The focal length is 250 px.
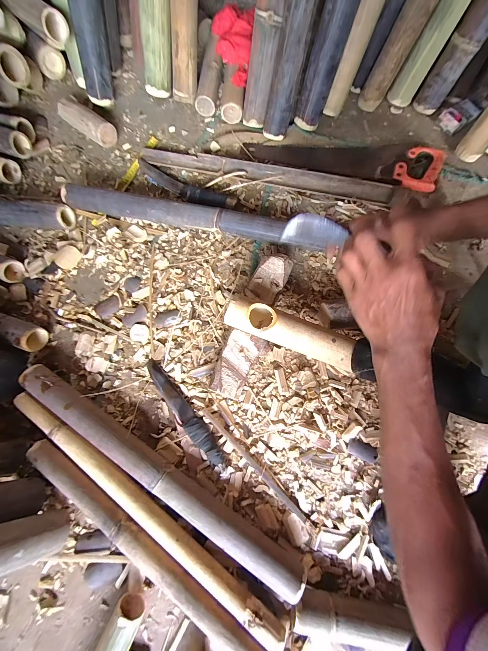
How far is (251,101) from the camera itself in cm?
61.1

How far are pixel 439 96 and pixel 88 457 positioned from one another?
1175 millimetres

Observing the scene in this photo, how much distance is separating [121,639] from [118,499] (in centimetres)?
20.7

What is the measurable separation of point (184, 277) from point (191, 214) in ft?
0.469

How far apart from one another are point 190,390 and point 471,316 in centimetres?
48.7

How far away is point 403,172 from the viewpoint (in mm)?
617

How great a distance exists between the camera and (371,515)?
0.485 metres

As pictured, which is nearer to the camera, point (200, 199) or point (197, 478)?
point (197, 478)

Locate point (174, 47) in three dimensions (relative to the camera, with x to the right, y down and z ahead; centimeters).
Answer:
(-16.7, -66.4, 59.3)

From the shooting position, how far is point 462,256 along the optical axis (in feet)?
1.913

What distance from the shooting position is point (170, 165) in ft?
2.150

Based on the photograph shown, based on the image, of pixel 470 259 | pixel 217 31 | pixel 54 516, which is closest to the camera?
pixel 54 516

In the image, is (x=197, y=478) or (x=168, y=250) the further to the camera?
(x=168, y=250)

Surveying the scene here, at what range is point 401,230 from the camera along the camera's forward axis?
0.865ft

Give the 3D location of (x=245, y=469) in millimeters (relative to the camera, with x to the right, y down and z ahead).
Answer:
(3, 296, 510)

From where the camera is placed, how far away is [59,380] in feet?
1.713

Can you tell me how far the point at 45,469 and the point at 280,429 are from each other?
0.462 metres

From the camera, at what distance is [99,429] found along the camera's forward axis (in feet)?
1.574

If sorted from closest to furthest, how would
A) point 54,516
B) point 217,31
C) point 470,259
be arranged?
point 54,516
point 470,259
point 217,31

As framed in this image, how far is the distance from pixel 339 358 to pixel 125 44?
3.384 ft

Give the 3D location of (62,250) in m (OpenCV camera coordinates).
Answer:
(-0.437, -0.181, 0.597)

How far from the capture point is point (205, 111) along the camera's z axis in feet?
2.214

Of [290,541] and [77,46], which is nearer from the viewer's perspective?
[290,541]
